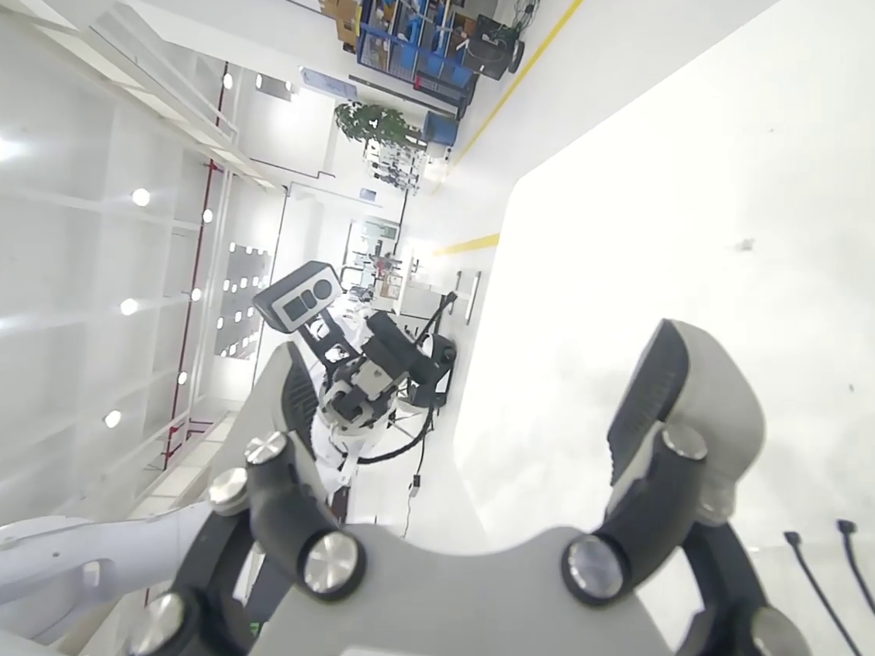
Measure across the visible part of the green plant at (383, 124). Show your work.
Actual size ≈ 116.3 cm
Edges: (334, 119), (414, 128)
Apparent size = √((414 − 334)² + (128 − 119)²) = 81 px
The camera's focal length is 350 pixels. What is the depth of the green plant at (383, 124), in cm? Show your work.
Distance from the camera = focal length × actual size / apparent size = 350 × 116.3 / 81 = 502.5 cm
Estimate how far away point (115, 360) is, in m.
4.803
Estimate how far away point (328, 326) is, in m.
0.328
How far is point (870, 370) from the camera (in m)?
0.164
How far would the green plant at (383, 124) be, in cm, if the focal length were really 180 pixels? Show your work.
Distance from the camera = focal length × actual size / apparent size = 180 × 116.3 / 81 = 258.4 cm
